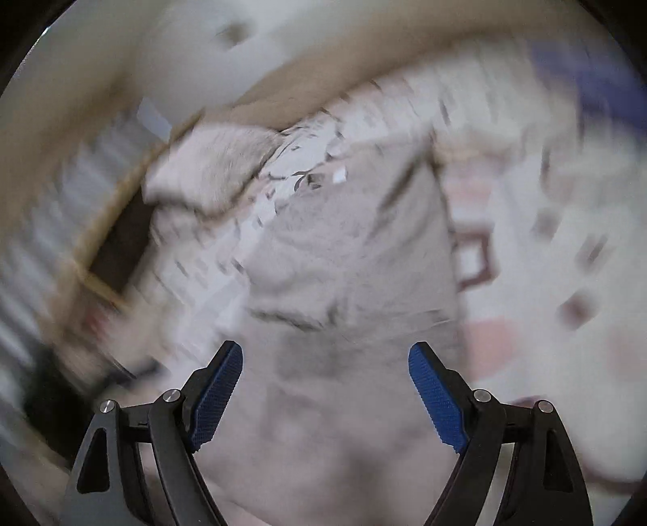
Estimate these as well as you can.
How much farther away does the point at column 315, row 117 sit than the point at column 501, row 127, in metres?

That's about 0.49 metres.

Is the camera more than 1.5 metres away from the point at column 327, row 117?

no

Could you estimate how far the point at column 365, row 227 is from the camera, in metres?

0.30 metres from the camera.

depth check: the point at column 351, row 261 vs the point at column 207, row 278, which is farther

The point at column 207, row 278.

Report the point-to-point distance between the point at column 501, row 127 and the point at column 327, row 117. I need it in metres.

Just about 0.59 metres.

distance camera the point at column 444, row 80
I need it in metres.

Its depth is about 0.42 metres.

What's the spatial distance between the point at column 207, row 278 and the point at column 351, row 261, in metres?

Straight line: 0.37 metres.

